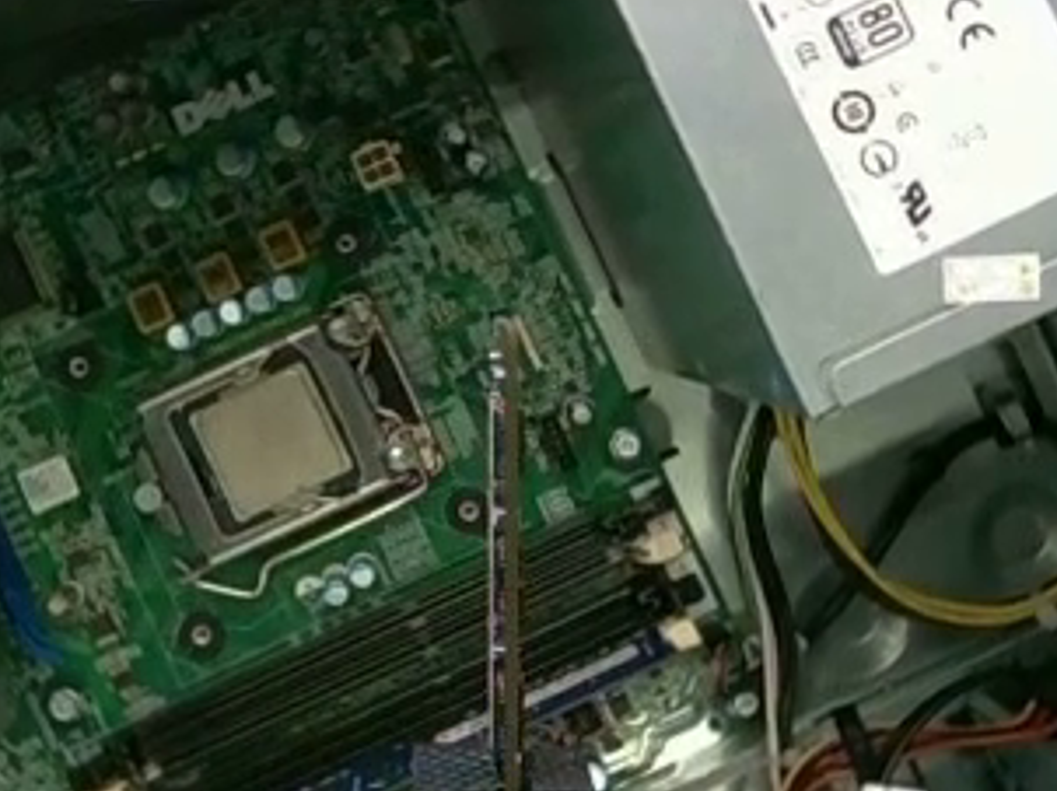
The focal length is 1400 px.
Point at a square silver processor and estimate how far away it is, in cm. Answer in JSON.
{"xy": [299, 439], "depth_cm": 35.0}
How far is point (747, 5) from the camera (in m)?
0.22
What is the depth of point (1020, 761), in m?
0.33
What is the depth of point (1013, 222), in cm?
21.5
